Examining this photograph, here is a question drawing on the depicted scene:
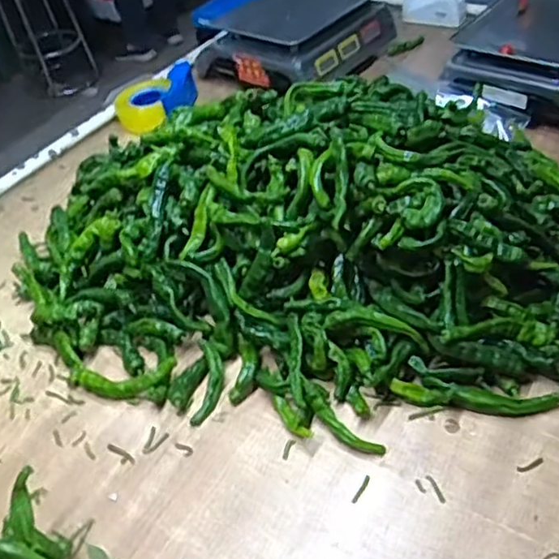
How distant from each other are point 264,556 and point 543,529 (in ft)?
0.94

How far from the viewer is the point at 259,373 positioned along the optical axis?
0.79 metres

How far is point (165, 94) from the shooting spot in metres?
1.39

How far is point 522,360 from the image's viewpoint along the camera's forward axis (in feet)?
2.42

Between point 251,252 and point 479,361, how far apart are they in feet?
1.06

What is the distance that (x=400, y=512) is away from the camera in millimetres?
662

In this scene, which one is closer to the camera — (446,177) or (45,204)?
(446,177)

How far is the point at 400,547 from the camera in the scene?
63.6 centimetres

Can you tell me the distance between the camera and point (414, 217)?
30.09 inches

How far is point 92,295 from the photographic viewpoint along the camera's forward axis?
2.974ft

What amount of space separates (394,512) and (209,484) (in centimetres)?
20.9

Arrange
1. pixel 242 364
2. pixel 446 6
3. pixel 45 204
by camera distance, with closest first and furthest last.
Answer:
1. pixel 242 364
2. pixel 45 204
3. pixel 446 6

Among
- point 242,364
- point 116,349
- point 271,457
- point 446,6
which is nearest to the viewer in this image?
point 271,457

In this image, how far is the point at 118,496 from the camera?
0.73 m

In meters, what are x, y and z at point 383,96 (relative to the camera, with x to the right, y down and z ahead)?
(0.187, -0.329, 1.156)

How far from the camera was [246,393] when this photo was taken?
0.80 m

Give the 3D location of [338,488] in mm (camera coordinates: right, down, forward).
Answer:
(65, 228, 694)

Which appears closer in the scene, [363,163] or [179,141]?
[363,163]

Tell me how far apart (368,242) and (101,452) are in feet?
1.33

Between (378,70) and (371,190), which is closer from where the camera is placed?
(371,190)

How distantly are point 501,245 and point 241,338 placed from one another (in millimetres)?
352

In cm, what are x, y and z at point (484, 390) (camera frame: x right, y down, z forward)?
(23.9, 12.9, 73.0)

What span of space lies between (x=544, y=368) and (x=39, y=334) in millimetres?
666
